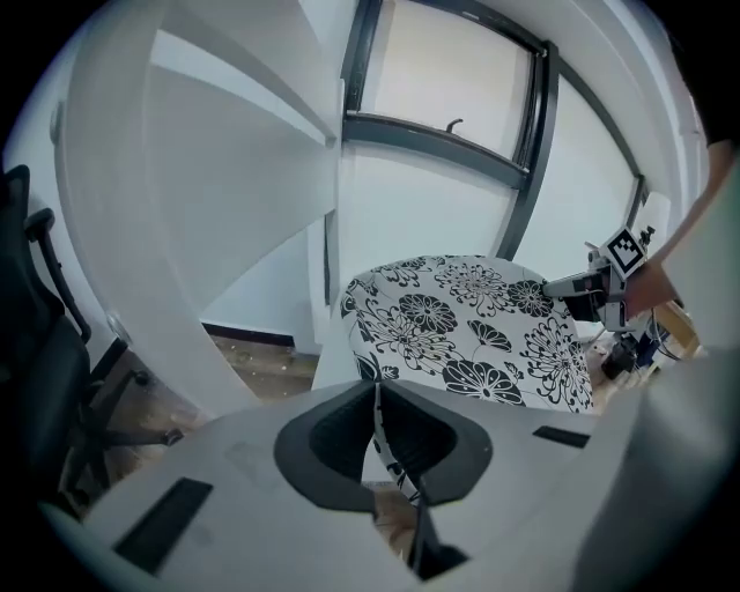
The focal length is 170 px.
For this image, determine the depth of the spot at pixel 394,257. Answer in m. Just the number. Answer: 0.849
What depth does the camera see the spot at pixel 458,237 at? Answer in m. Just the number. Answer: 0.795
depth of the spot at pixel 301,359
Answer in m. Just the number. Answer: 0.691
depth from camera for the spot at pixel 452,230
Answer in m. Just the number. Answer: 0.775
